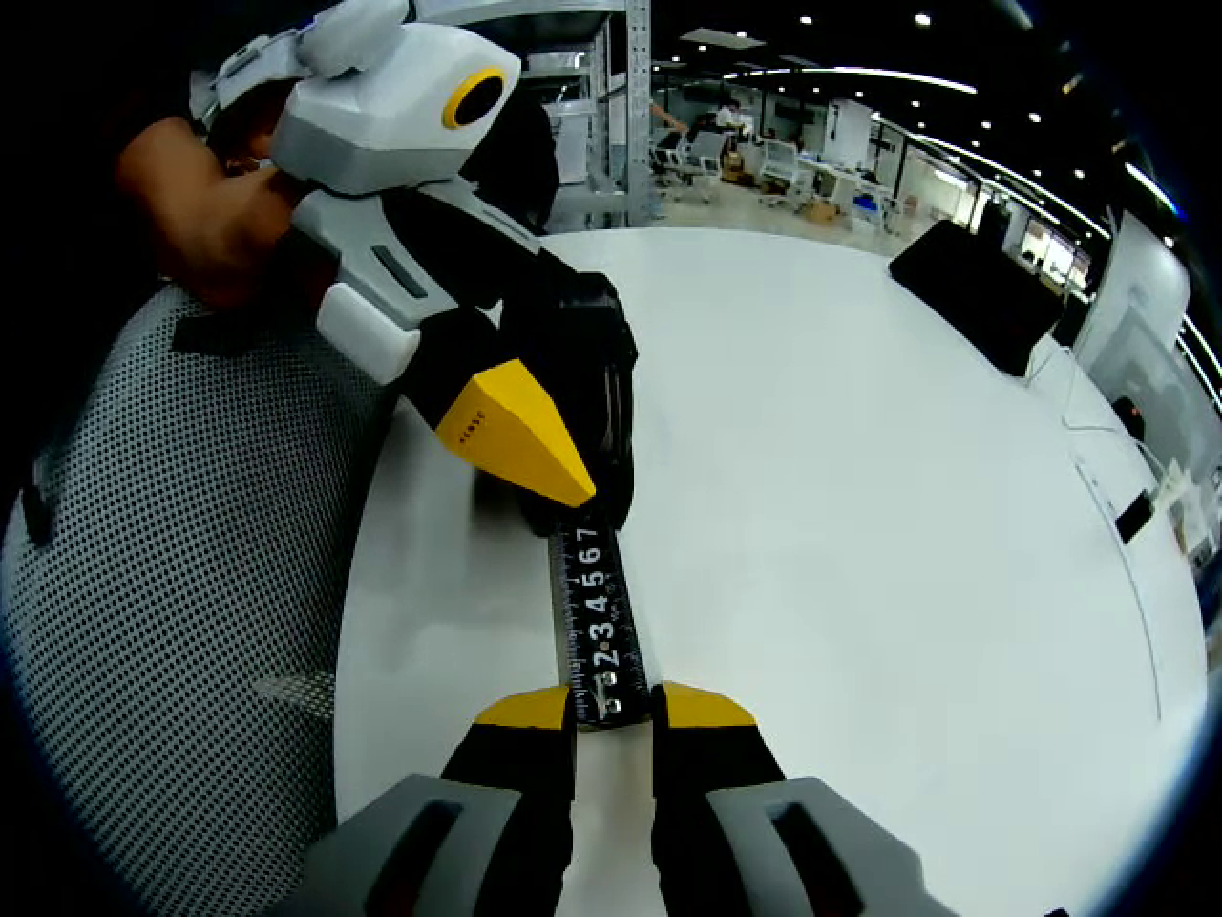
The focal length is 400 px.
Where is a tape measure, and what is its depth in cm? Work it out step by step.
Position in the image: (600, 650)
Edges: (560, 631), (631, 615)
Apparent size = sqrt((631 - 560)^2 + (631 - 615)^2) = 73 px
Physical size ≈ 2.3 cm
Distance = focal length * physical size / apparent size = 400 * 2.3 / 73 = 12.6 cm
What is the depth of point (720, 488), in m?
0.180
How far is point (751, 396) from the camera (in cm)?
22.0
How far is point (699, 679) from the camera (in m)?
0.129
